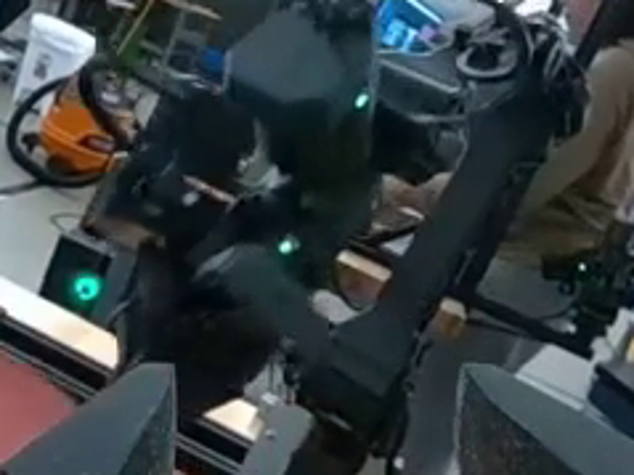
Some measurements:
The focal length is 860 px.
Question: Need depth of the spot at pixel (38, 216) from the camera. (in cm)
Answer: Depth: 372.5 centimetres.

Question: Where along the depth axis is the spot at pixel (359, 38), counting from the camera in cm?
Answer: It's about 38.8 centimetres away.

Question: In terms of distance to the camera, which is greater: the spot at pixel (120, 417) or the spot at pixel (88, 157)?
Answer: The spot at pixel (88, 157), it's more distant.

